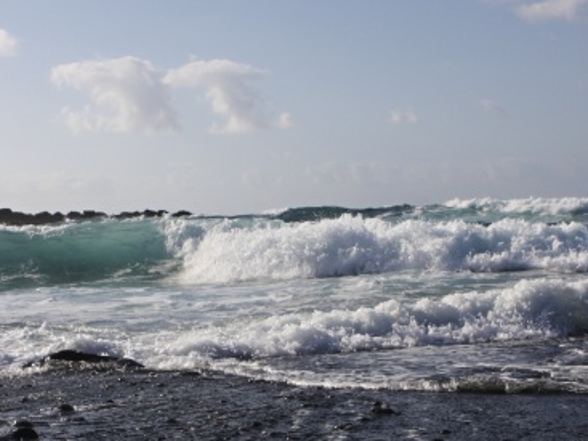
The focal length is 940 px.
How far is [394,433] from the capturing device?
21.6 ft

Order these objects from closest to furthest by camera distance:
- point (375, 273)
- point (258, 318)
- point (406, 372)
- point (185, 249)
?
point (406, 372)
point (258, 318)
point (375, 273)
point (185, 249)

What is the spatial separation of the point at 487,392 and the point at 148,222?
21.5 m

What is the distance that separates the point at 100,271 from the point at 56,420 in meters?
17.0

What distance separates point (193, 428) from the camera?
696 centimetres

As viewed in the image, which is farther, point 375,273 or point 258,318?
point 375,273

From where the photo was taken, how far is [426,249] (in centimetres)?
2303

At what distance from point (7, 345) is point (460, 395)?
6.01 m

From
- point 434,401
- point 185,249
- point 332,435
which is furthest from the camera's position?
point 185,249

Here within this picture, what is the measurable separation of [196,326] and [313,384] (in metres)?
4.59

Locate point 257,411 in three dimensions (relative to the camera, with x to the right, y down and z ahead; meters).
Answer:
(-0.30, 1.53, 7.54)

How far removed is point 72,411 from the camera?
7.74 metres

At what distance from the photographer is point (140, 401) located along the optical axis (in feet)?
26.7

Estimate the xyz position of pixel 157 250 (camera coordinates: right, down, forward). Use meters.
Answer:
(-3.80, 0.86, 26.40)

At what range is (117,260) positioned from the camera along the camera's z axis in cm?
2529

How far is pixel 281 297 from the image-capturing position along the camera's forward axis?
16388 millimetres

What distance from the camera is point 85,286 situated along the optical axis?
2112 centimetres

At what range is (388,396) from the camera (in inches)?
320

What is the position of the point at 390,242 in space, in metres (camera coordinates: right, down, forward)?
(2.41, 0.57, 23.62)

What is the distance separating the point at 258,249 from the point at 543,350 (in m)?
13.7

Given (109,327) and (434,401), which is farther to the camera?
(109,327)

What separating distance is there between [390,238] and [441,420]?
1700 cm

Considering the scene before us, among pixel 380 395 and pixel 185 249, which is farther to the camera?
pixel 185 249
